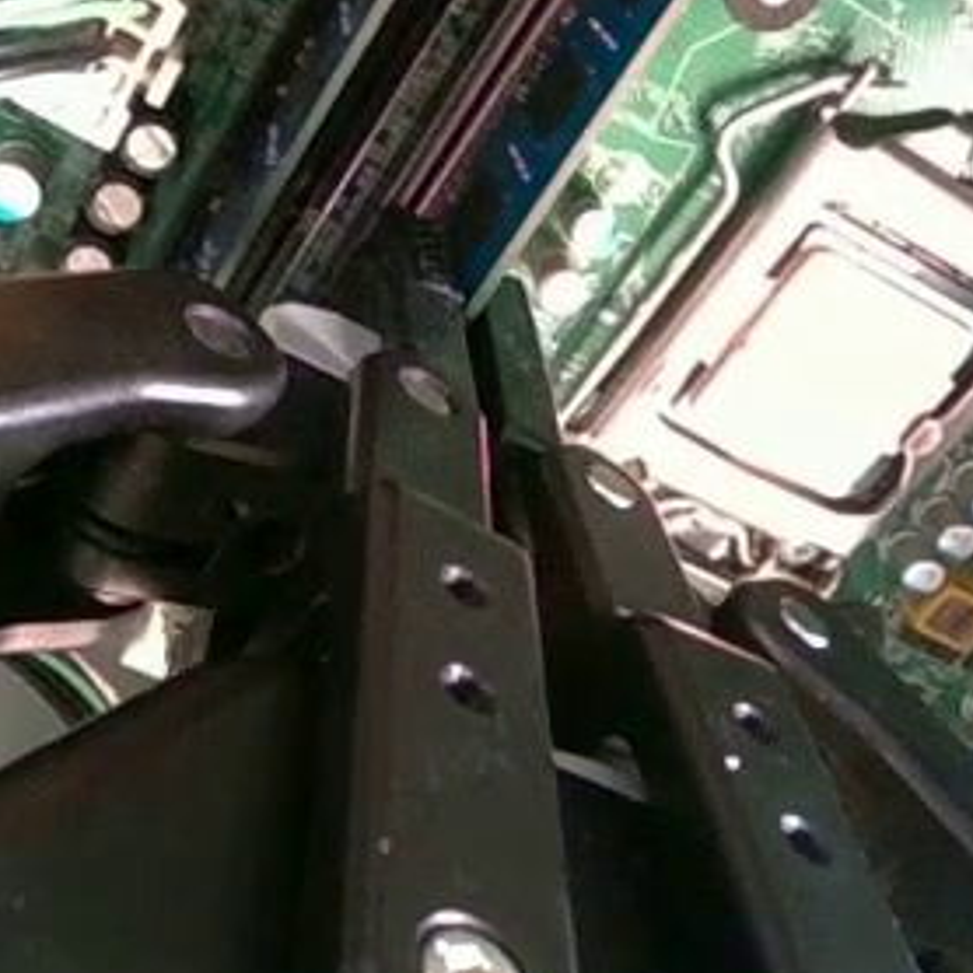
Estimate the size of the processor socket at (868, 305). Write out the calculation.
True size ≈ 5.5 cm
Edges: (699, 503), (968, 189)
Apparent size = √((968 - 699)² + (503 - 189)²) = 413 px
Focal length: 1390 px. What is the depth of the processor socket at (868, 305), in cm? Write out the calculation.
Depth = focal length × true size / apparent size = 1390 × 5.5 / 413 = 18.5 cm
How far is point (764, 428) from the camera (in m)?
0.191
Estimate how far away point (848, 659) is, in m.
0.121
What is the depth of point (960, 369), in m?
0.187
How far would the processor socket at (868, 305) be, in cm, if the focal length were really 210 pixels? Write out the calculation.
Depth = focal length × true size / apparent size = 210 × 5.5 / 413 = 2.8 cm
